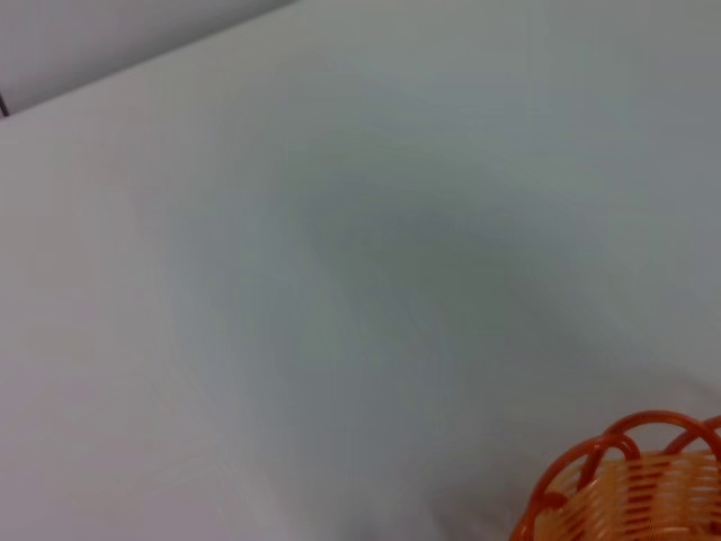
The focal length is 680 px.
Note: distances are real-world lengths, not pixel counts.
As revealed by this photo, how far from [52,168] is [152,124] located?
48 millimetres

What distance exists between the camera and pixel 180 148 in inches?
12.20

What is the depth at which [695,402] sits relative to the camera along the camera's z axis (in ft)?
0.851

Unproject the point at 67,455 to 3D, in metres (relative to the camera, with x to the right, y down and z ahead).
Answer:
(-0.095, 0.061, 0.231)

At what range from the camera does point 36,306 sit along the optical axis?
0.261 meters

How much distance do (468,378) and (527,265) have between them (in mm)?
60

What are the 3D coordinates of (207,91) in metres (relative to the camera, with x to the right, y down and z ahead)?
(-0.069, -0.087, 0.330)

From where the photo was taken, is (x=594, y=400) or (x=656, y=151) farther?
(x=656, y=151)

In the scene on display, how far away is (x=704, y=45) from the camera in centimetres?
37.6

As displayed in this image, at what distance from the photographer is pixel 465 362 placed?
261 mm

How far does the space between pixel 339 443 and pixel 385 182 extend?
0.402ft

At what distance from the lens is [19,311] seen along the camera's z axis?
25.9cm

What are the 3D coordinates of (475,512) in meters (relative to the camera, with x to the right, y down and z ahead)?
(0.041, 0.080, 0.231)

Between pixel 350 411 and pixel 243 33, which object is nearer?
pixel 350 411

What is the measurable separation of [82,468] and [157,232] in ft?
0.322

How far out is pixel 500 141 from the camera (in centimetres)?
32.6

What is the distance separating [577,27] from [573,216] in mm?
131

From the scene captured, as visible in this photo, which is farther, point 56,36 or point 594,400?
point 56,36

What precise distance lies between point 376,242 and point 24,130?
0.166 meters

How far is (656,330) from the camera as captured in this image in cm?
27.5

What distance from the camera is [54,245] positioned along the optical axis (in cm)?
27.7
